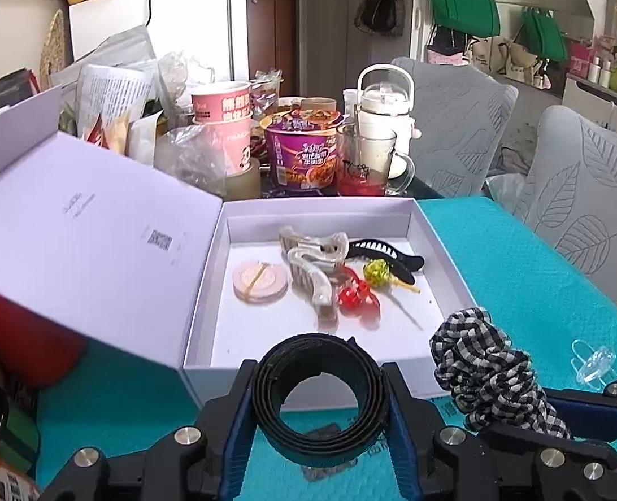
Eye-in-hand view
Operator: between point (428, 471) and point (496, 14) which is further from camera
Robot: Point (496, 14)
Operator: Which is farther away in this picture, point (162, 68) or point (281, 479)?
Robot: Point (162, 68)
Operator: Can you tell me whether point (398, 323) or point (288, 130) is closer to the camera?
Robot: Point (398, 323)
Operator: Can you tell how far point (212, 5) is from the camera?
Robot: 76.5 cm
